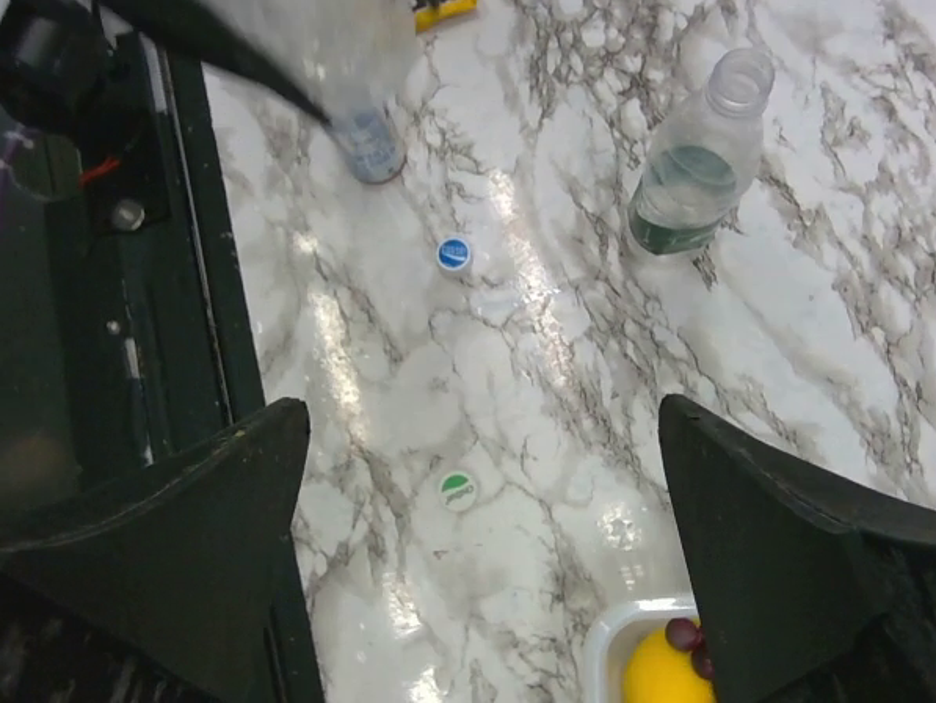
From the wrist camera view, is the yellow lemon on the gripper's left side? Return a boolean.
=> False
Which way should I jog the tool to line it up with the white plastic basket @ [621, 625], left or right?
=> right
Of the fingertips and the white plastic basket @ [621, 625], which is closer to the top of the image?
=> The fingertips
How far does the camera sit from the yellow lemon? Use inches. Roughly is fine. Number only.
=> 15
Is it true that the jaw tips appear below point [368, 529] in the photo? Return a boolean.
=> False
